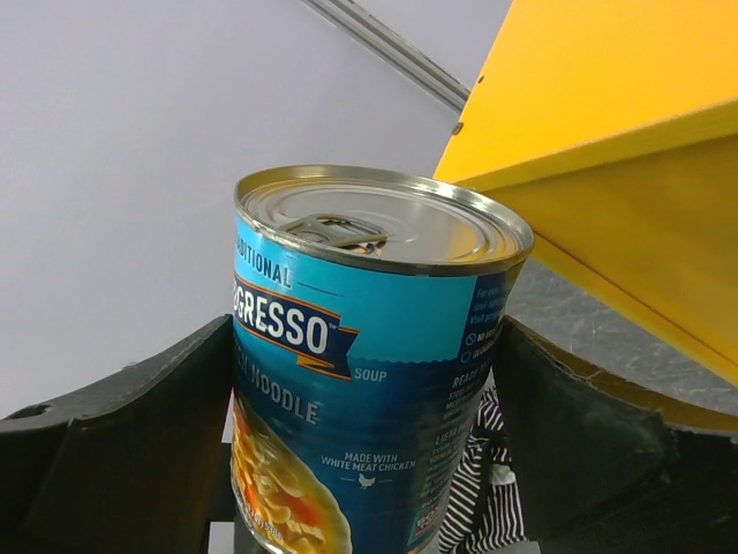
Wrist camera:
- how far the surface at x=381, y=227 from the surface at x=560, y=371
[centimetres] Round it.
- About 6 cm.
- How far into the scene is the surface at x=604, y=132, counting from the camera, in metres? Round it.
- About 0.14 m.
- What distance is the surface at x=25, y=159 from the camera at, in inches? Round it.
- About 22 in.
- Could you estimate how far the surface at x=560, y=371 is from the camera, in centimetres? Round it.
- About 10 cm.
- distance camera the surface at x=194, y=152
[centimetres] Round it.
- About 64 cm.
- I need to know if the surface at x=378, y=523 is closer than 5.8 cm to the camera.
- No.
